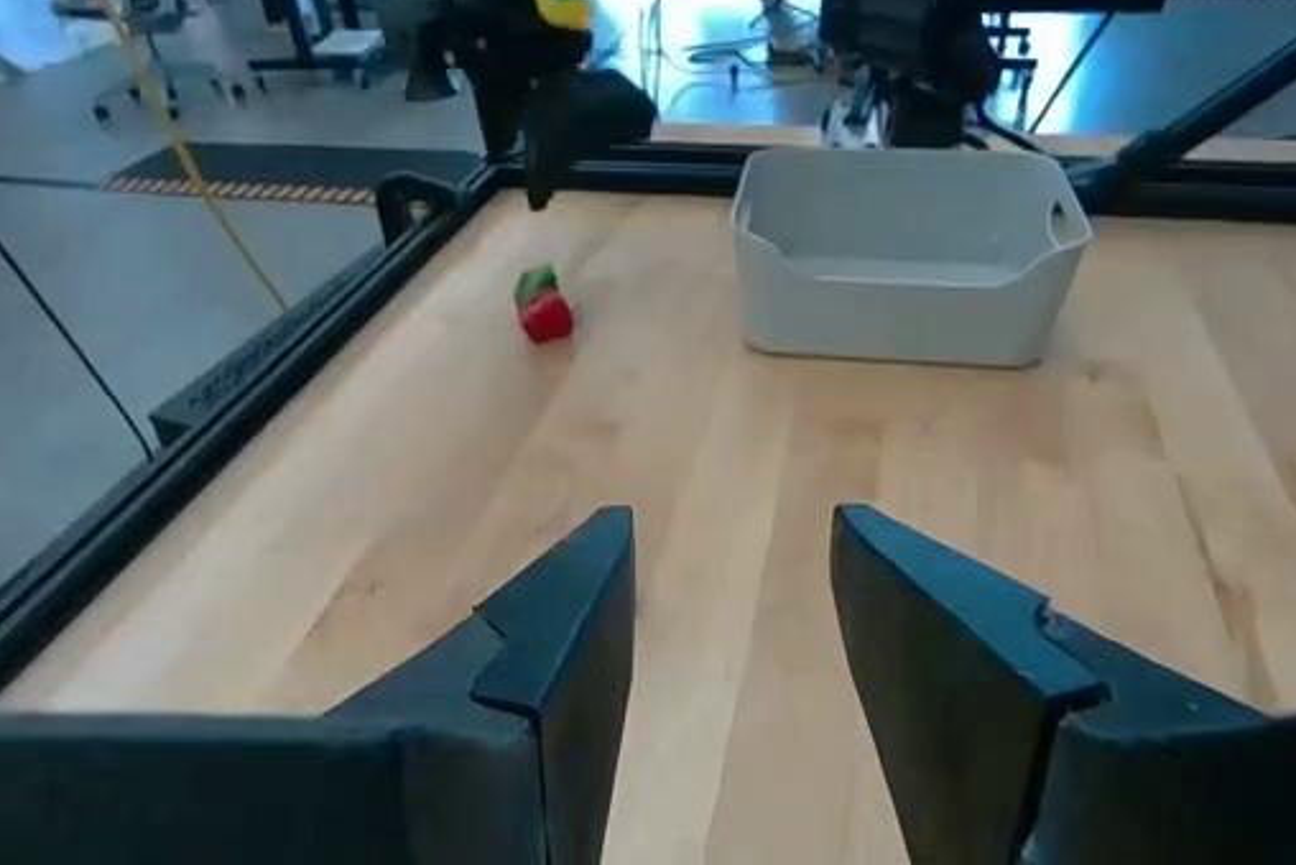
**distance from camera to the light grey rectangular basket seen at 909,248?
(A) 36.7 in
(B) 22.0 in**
B

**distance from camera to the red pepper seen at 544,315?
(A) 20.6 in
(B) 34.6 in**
A

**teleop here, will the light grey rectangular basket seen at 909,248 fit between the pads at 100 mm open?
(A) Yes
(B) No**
B

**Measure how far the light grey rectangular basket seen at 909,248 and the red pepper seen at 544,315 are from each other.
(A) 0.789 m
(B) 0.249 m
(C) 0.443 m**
B

